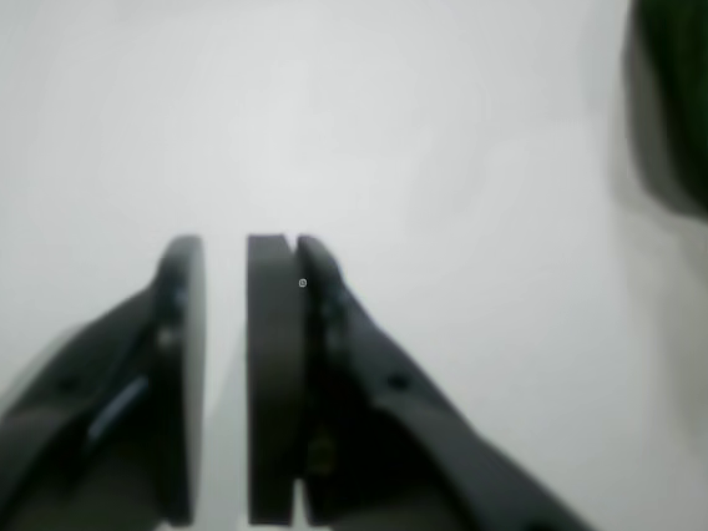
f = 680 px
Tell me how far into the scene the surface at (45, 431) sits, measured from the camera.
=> Estimated at 6.7cm.
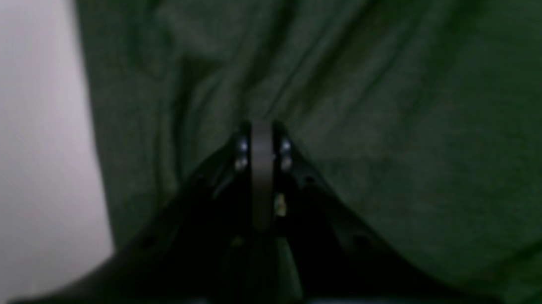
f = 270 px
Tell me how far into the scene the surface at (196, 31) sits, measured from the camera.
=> Estimated at 11.5cm.
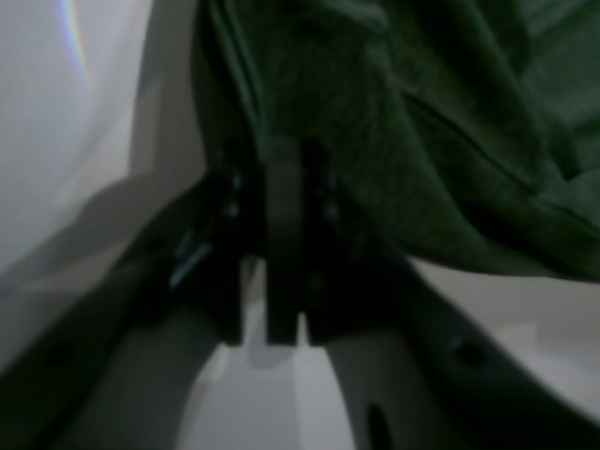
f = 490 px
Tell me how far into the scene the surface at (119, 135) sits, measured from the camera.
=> Estimated at 11.1cm.
